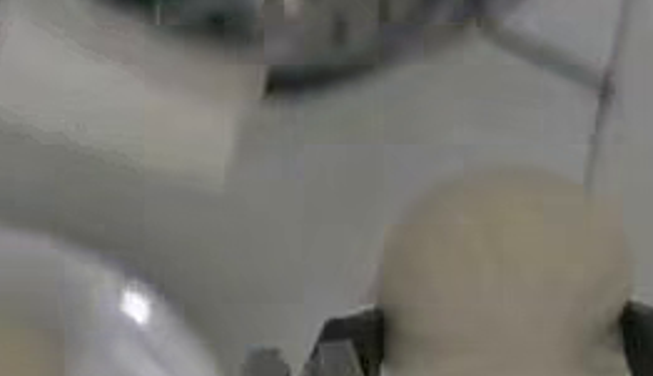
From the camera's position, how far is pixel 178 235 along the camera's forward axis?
1.575 ft

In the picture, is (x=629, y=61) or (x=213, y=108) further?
(x=629, y=61)

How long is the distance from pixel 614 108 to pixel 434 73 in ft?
0.501

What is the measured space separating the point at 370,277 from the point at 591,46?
24.8 centimetres

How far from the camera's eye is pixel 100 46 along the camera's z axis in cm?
27.4

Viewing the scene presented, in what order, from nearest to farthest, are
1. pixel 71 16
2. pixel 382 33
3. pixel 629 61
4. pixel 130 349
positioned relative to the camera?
pixel 71 16 → pixel 382 33 → pixel 130 349 → pixel 629 61

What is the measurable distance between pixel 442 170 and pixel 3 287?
0.860ft

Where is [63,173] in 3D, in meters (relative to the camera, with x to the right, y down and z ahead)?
(-0.135, -0.009, 0.461)

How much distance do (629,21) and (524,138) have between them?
0.458ft

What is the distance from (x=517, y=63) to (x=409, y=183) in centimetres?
12.1

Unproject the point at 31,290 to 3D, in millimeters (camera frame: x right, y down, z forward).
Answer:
(-142, 49, 437)

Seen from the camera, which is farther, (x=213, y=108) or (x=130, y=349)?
(x=130, y=349)

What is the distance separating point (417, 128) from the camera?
0.536 meters

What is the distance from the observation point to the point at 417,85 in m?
0.538

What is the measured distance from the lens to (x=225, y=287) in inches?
19.24

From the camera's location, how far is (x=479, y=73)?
0.555 metres

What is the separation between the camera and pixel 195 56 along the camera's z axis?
285 mm

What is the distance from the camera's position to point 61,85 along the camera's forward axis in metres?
0.273

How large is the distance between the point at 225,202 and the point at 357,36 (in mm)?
162

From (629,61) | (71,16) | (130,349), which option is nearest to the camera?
(71,16)

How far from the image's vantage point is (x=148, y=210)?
475 mm

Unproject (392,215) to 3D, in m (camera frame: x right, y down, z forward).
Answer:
(0.044, 0.017, 0.527)
